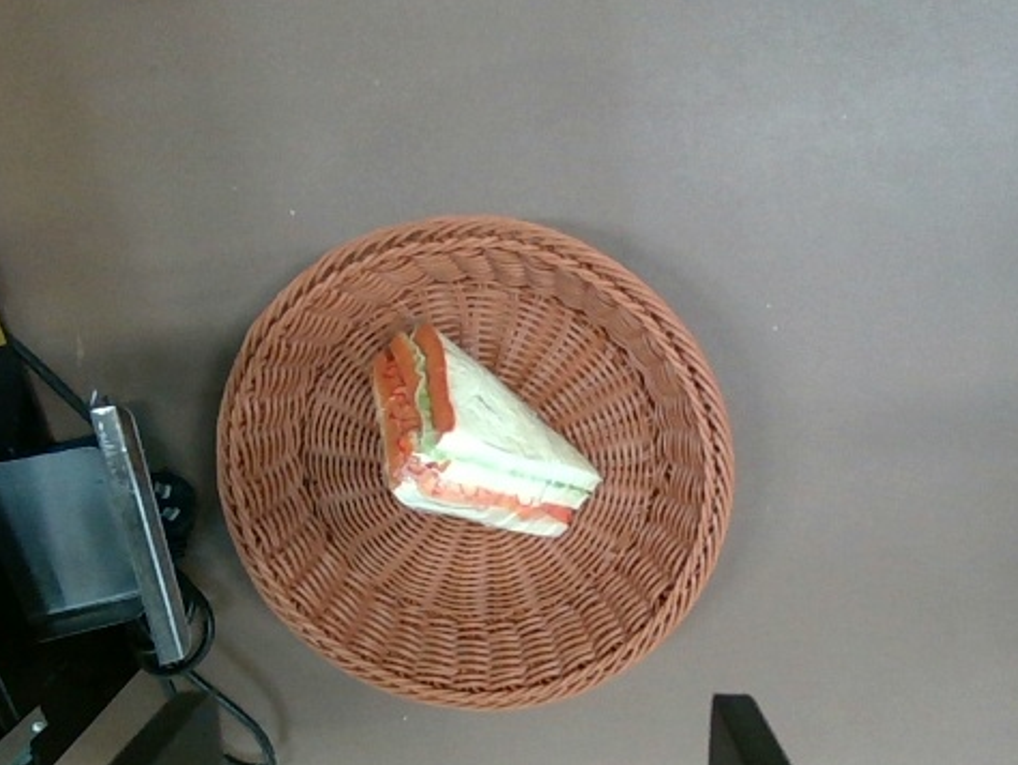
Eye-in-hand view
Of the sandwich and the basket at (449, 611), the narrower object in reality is the sandwich.
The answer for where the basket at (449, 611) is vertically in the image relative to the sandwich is down.
